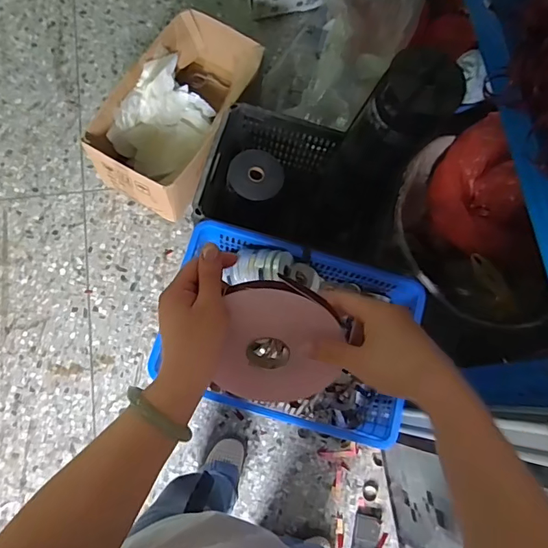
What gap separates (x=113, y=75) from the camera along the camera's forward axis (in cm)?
155.7

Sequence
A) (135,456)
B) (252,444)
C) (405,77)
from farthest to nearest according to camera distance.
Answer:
(252,444)
(405,77)
(135,456)

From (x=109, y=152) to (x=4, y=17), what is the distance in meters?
0.79

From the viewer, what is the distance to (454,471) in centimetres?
35.3

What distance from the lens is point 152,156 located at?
1.44 metres

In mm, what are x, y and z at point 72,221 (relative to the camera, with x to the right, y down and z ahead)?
(-639, -166, 1415)

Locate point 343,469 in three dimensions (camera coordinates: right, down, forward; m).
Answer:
(0.200, 0.568, 1.324)

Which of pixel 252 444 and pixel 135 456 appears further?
pixel 252 444

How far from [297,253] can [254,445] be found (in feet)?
1.93

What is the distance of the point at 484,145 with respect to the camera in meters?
1.28

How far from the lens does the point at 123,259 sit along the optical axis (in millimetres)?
1399

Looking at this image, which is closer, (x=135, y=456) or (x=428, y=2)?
(x=135, y=456)

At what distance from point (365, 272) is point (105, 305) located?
2.539 ft

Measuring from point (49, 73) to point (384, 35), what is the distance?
3.658ft

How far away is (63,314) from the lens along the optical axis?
133.4 centimetres

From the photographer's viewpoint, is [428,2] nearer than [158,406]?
No

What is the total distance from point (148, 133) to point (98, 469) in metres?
1.21

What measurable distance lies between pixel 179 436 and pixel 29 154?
1.38m

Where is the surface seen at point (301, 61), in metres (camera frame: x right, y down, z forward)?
(0.092, -0.735, 1.595)

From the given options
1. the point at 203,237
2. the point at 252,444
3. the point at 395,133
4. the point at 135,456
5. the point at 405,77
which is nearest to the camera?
the point at 135,456

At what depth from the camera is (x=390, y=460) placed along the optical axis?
1266mm

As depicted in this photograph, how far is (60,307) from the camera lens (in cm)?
134.1

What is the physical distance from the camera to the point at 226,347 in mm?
430
